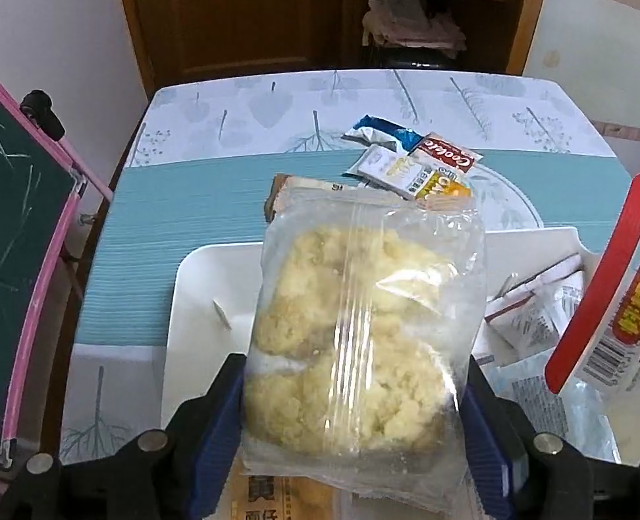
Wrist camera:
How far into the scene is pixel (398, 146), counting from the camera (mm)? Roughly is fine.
Seen from the camera, pixel (398, 146) lies at a depth of 422 millimeters.
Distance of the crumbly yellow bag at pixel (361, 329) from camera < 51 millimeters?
No
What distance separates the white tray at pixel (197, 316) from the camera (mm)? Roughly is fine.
The distance from the camera to the white tray at pixel (197, 316) is 265 millimeters.
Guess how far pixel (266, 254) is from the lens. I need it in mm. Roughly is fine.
Pixel (266, 254) is at a depth of 113 millimeters.
